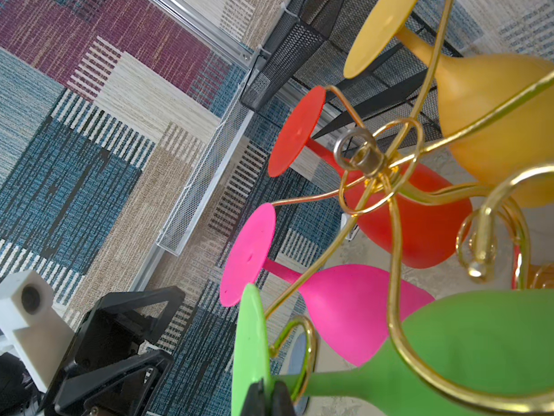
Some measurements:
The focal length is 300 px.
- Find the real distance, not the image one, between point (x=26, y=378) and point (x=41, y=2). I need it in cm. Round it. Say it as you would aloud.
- seventy-four centimetres
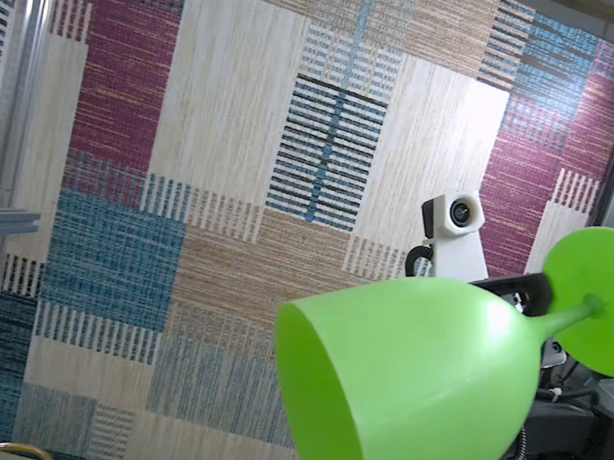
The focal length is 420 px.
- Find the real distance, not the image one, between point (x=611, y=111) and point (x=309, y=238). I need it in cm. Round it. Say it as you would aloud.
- fifty-nine centimetres
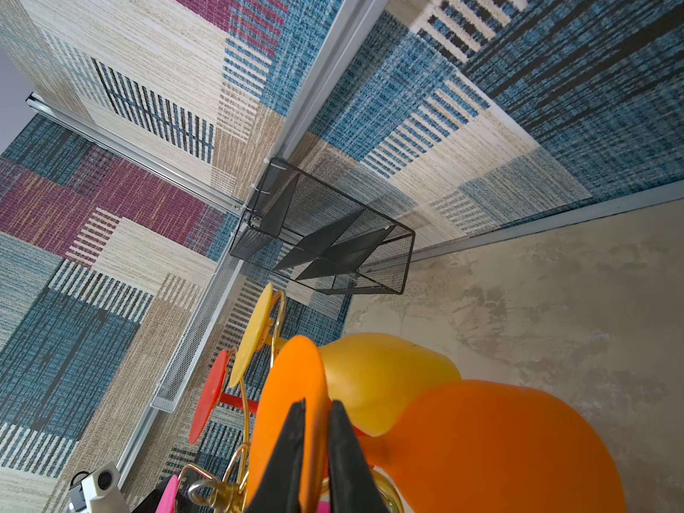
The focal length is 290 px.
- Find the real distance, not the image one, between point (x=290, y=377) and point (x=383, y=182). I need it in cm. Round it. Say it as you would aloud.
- forty-seven centimetres
